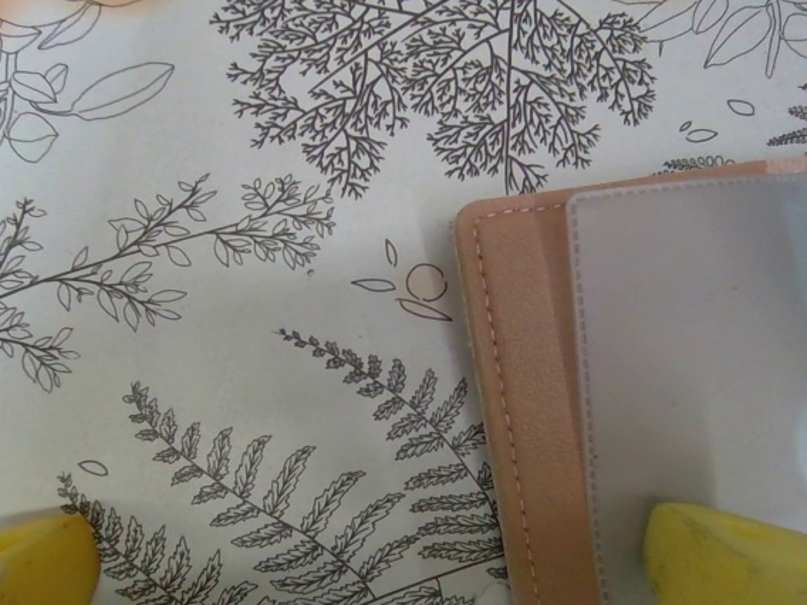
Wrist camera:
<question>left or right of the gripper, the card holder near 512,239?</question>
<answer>right</answer>
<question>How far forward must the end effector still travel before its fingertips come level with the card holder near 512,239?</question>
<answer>about 2.5 cm</answer>
